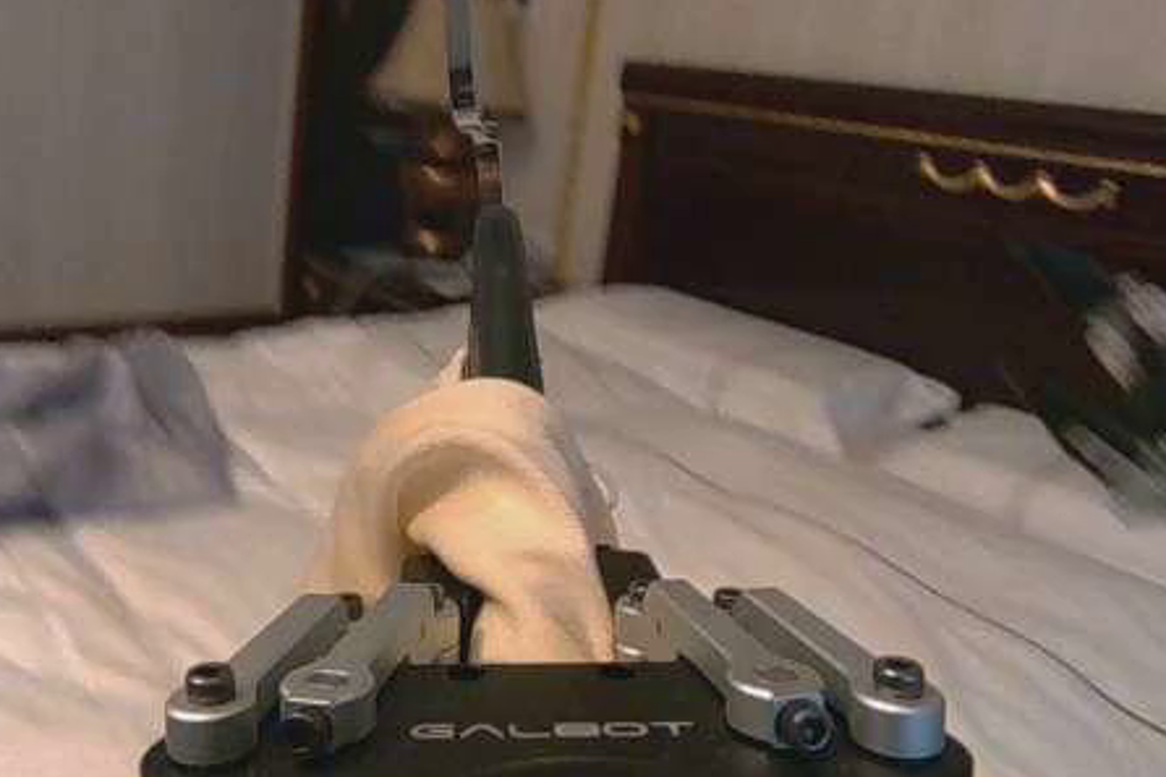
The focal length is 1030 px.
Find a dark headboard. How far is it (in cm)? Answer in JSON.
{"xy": [830, 207], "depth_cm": 215.1}
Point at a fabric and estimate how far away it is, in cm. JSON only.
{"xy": [98, 430], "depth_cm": 119.6}
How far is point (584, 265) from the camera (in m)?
2.774
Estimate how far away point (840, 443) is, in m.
1.727
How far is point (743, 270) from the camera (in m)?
2.338
